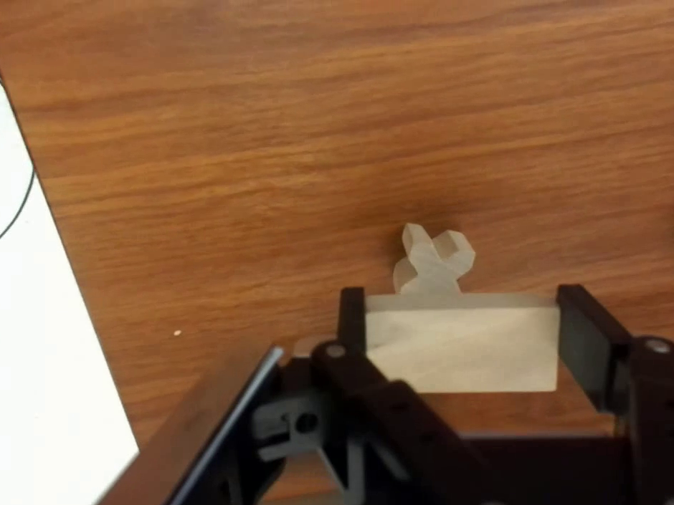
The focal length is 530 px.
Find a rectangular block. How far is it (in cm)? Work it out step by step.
Location: (461, 344)
Endpoints: (462, 294), (462, 392)
Span in pixels = 392 − 294 = 98 px
Physical span ≈ 3.2 cm
Distance = focal length × physical span ÷ span in pixels = 530 × 3.2 ÷ 98 = 17.3 cm
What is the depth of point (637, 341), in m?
0.13
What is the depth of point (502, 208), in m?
0.22
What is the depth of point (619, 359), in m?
0.13
